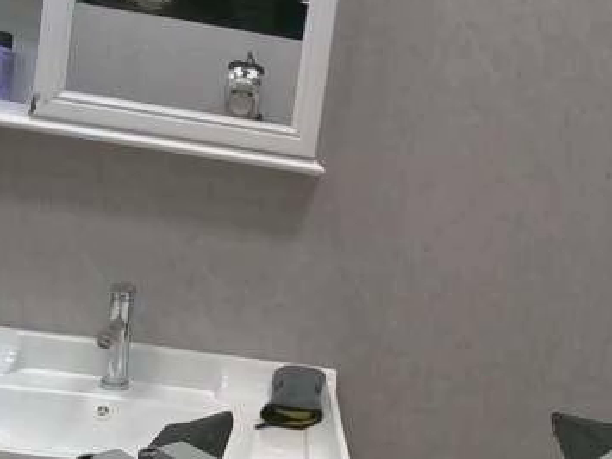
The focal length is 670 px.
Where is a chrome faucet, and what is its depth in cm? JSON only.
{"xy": [114, 339], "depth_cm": 113.9}
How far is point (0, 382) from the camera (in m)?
1.131
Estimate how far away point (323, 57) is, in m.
1.094
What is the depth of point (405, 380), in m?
1.264
